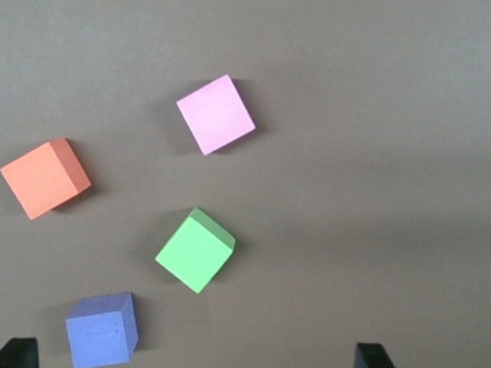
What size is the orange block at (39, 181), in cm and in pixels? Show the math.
Actual size ≈ 7.5 cm
Opposite edges: (15, 195), (78, 159)
Size in pixels = sqrt((78 - 15)^2 + (195 - 159)^2) = 73 px
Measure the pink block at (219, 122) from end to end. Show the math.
Actual size ≈ 6.3 cm
Opposite edges: (201, 87), (230, 142)
Size in pixels = sqrt((230 - 201)^2 + (142 - 87)^2) = 62 px
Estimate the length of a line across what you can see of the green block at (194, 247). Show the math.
Actual size ≈ 5.9 cm
Opposite edges: (175, 233), (219, 267)
Size in pixels = sqrt((219 - 175)^2 + (267 - 233)^2) = 56 px
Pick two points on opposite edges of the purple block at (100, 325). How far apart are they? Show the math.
Actual size ≈ 7.9 cm
Opposite edges: (96, 296), (107, 364)
Size in pixels = sqrt((107 - 96)^2 + (364 - 296)^2) = 69 px
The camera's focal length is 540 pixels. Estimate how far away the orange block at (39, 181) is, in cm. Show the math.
Distance from the camera = focal length * actual size / size in pixels = 540 * 7.5 / 73 = 55.5 cm
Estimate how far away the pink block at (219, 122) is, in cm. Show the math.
Distance from the camera = focal length * actual size / size in pixels = 540 * 6.3 / 62 = 54.9 cm
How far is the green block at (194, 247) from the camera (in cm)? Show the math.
Distance from the camera = focal length * actual size / size in pixels = 540 * 5.9 / 56 = 56.9 cm
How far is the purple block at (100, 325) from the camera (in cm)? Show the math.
Distance from the camera = focal length * actual size / size in pixels = 540 * 7.9 / 69 = 61.8 cm
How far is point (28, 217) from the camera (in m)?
0.62
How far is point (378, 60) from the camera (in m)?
0.60
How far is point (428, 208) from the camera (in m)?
0.62
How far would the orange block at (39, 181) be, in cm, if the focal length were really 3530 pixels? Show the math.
Distance from the camera = focal length * actual size / size in pixels = 3530 * 7.5 / 73 = 362.7 cm
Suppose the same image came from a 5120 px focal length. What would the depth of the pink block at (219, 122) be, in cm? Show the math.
Distance from the camera = focal length * actual size / size in pixels = 5120 * 6.3 / 62 = 520.3 cm
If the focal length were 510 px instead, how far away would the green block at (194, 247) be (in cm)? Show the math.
Distance from the camera = focal length * actual size / size in pixels = 510 * 5.9 / 56 = 53.7 cm
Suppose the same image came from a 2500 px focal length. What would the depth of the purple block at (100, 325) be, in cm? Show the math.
Distance from the camera = focal length * actual size / size in pixels = 2500 * 7.9 / 69 = 286.2 cm
